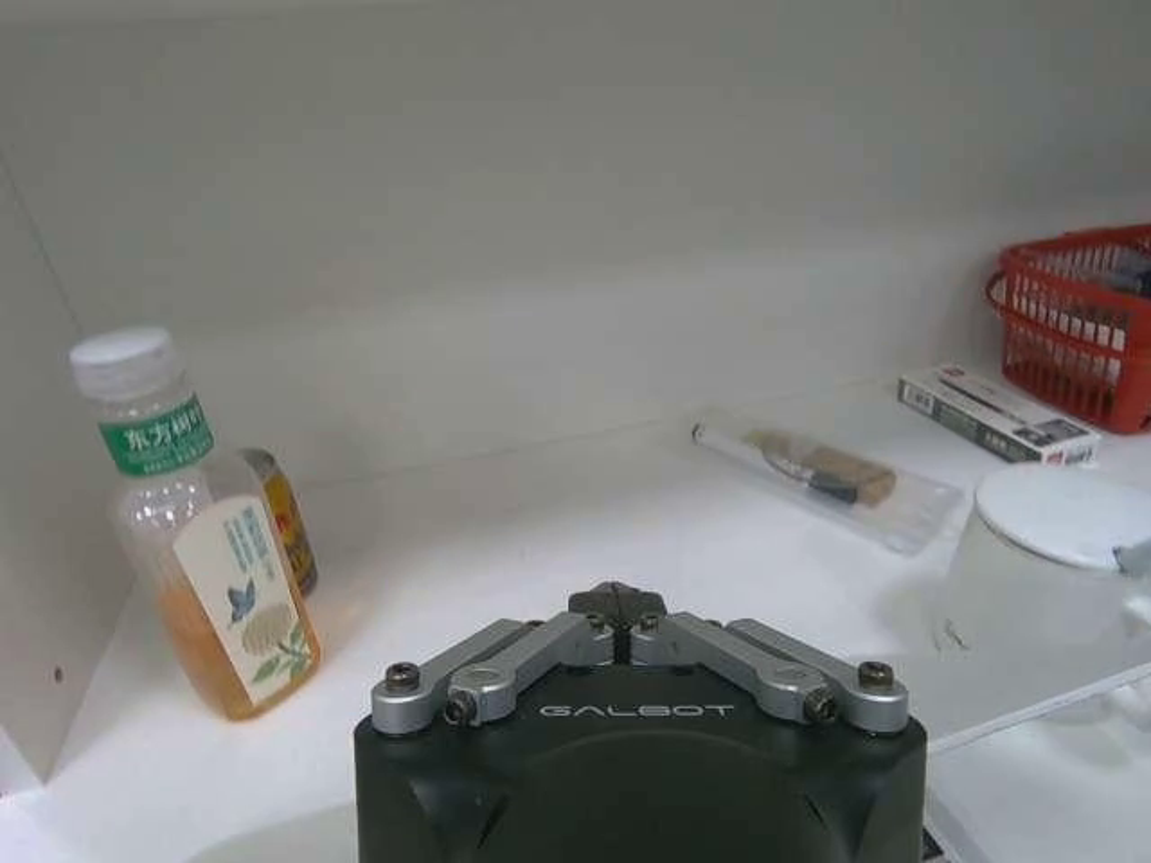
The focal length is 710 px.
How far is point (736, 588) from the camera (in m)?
0.440
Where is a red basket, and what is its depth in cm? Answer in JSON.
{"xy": [1076, 333], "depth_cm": 55.2}
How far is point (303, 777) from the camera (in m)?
0.343
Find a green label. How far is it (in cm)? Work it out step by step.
Location: (150, 448)
Edges: (151, 417), (168, 472)
Size in the image = sqrt((168 - 151)**2 + (472 - 417)**2) = 58 px
Actual size ~ 2.6 cm
Depth = focal length * actual size / size in the image = 710 * 2.6 / 58 = 31.8 cm
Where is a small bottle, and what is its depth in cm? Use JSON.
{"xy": [189, 511], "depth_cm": 31.9}
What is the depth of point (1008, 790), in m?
0.314
